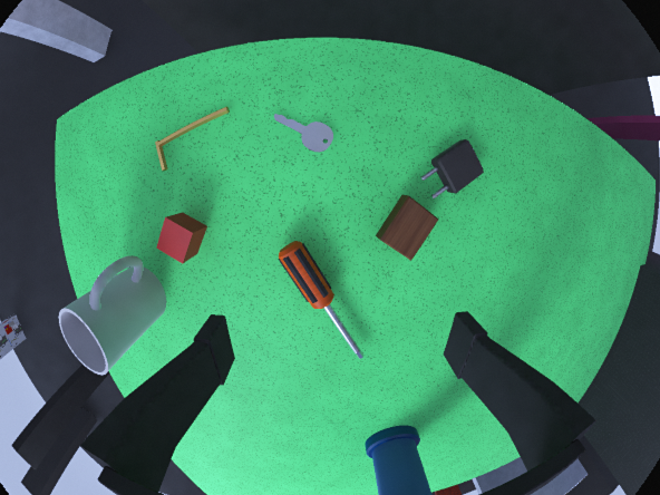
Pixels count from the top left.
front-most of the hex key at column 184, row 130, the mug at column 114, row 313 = the mug
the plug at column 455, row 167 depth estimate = 7.3 in
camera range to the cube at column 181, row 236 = 7.0 in
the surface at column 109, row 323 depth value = 5.3 in
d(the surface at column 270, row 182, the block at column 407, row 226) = 4.8 in
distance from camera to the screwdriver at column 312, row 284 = 7.9 in
